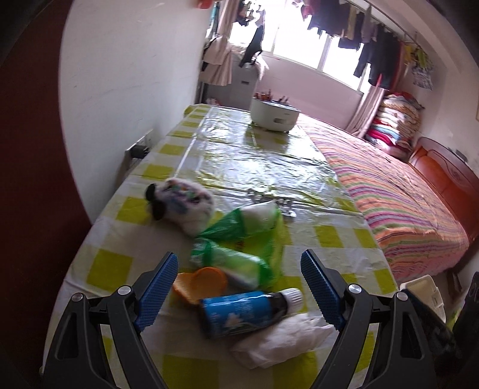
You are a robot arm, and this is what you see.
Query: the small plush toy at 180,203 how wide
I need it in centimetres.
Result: Probably around 6.5 cm.
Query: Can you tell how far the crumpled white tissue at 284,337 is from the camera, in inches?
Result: Close to 5.4 in.
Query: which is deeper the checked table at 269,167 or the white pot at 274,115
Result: The white pot is further.
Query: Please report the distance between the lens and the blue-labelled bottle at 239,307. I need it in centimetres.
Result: The camera is 14.8 cm from the blue-labelled bottle at 239,307.
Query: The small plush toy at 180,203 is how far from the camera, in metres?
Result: 0.236 m from the camera.
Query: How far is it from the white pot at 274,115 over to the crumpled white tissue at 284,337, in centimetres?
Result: They're about 71.1 cm apart.
